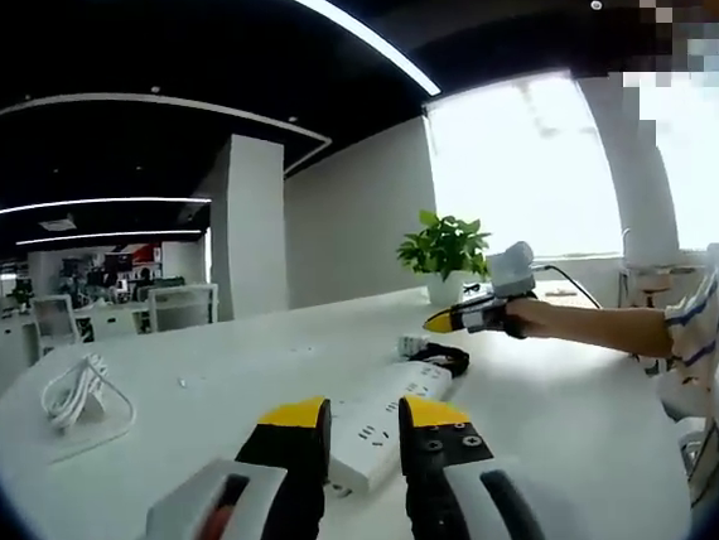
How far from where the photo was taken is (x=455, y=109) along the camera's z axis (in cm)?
226.0

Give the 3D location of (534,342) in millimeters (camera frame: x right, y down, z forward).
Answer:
(324, 132, 405)

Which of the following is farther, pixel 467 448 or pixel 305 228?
pixel 305 228

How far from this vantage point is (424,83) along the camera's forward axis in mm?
1970

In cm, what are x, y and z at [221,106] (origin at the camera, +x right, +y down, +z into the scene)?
(-138.3, -165.0, 204.5)

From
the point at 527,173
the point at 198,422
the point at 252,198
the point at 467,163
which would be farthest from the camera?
the point at 252,198

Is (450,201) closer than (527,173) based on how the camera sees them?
No

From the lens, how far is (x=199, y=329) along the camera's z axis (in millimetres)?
744

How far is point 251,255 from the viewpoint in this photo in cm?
278.5

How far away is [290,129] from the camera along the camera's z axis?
270.1 centimetres

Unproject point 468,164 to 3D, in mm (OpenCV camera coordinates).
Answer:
(1047, -1019, 2276)

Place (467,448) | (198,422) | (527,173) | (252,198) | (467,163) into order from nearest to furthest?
(467,448) < (198,422) < (527,173) < (467,163) < (252,198)

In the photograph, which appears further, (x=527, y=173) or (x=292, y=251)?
(x=292, y=251)

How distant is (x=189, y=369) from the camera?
1.301ft

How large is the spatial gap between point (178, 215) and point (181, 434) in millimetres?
5769

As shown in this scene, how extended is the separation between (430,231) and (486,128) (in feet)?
6.28

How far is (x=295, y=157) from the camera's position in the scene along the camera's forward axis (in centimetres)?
337.9

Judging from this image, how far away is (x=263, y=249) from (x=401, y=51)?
96.66 inches

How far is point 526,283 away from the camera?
0.33m

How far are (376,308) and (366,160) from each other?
95.88 inches

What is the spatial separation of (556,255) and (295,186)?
136.74 inches

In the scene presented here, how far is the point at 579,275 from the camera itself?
1.64 metres

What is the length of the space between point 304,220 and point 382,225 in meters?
1.33
